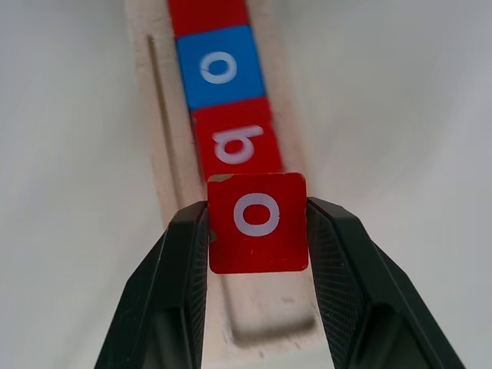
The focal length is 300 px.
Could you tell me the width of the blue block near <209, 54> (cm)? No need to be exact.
I'd estimate 3 centimetres.
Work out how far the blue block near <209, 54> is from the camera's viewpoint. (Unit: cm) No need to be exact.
13 centimetres or so.
